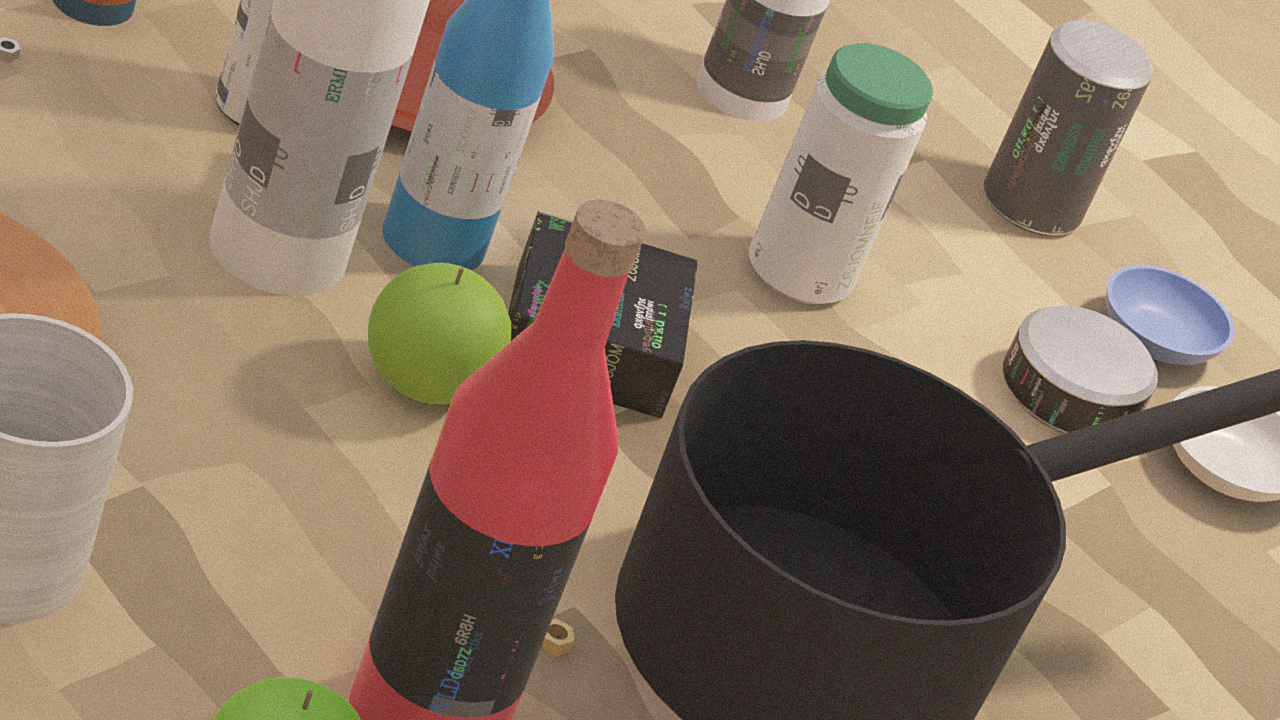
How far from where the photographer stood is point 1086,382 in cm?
181.4

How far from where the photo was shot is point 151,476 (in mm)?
1577

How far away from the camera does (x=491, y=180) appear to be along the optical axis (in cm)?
173.6

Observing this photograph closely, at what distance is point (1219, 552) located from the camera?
5.872 feet

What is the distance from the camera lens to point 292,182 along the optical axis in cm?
166.9

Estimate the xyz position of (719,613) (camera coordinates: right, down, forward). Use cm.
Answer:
(3.8, 12.0, 151.6)

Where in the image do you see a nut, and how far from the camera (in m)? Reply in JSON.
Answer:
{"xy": [561, 634], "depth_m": 1.574}

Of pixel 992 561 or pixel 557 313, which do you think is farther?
pixel 992 561

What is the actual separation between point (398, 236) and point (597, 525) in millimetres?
222

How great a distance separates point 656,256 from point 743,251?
0.112m

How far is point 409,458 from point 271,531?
3.98 inches

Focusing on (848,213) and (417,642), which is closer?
(417,642)

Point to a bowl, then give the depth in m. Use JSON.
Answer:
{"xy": [1169, 314], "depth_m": 1.948}

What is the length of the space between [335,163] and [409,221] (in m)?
0.102

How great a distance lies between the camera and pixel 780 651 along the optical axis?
1506 millimetres

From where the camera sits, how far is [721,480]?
1.669 m

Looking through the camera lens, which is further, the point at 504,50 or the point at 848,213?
the point at 848,213

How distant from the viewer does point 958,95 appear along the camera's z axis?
2079 millimetres

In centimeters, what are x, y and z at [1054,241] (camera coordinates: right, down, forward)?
(25.6, -7.3, 198.1)
